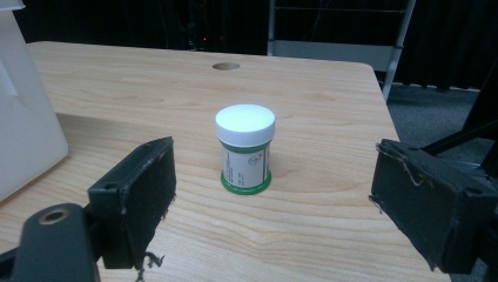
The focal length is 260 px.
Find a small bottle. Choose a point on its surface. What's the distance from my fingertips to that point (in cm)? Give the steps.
Where the fingertips would meet: pixel (268, 160), depth ≈ 11.2 cm
Small bottle: pixel (244, 120), depth ≈ 16.3 cm
Forward = object depth - fingertip depth = 16.3 - 11.2 = 5.1 cm
Right of the fingertips ≈ -1.1 cm
Down from the fingertips ≈ -2.2 cm
Distance = √(forward² + right² + down²) = √(5.1² + (-1.1)² + (-2.2)²) = 5.7 cm
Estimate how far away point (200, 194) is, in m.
0.183
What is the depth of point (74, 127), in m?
0.268
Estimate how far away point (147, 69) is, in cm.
43.6
